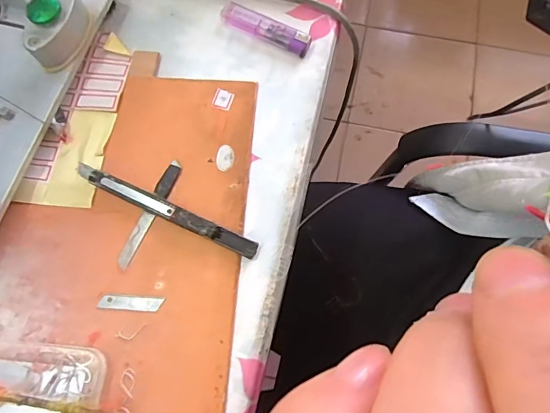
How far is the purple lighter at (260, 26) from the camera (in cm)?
34.8
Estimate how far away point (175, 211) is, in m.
0.289
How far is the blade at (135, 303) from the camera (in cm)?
27.6
